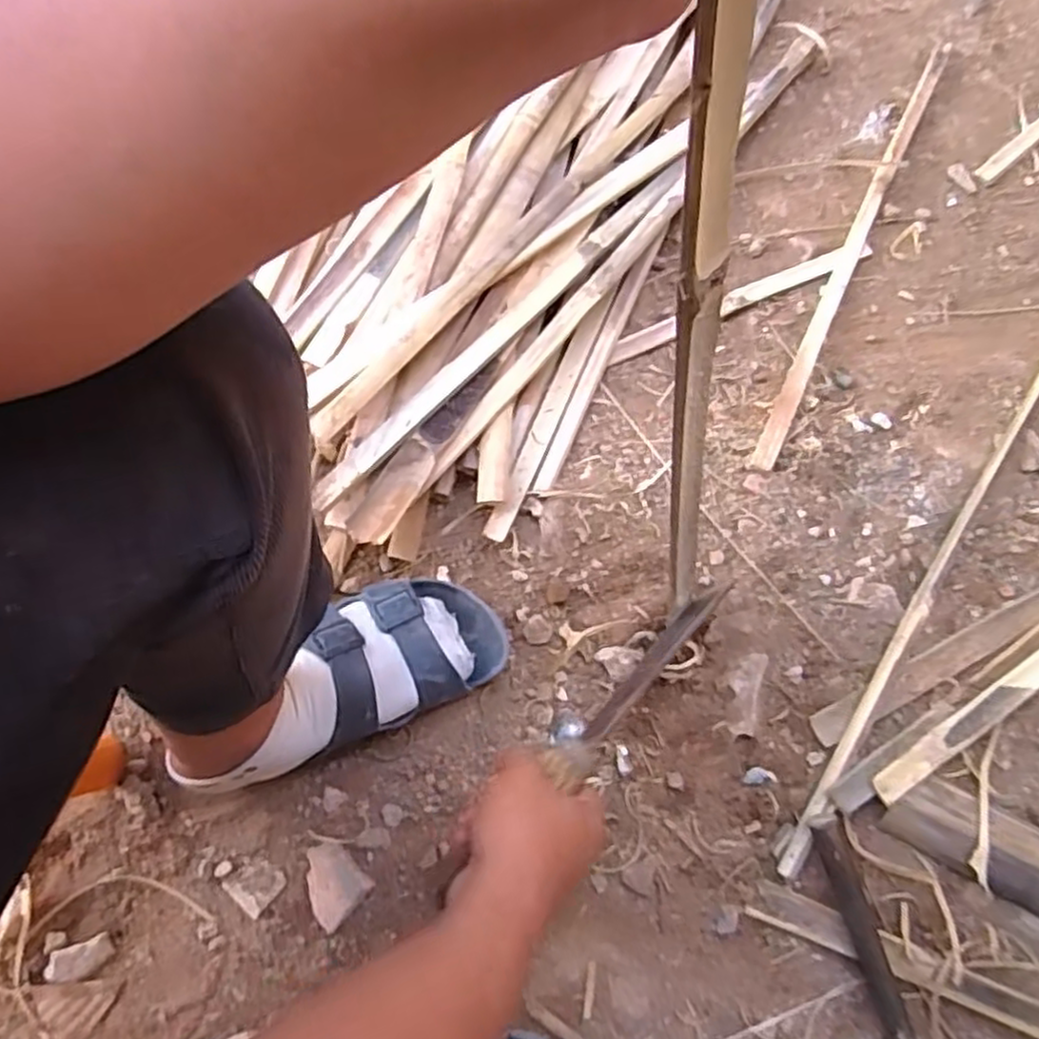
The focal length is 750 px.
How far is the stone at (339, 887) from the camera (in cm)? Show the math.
Edges: (307, 849), (356, 908)
Actual span ≈ 5.9 cm
Apparent span = √((356 - 307)² + (908 - 849)²) = 77 px
Distance from the camera = focal length × actual span / apparent span = 750 × 5.9 / 77 = 57.5 cm
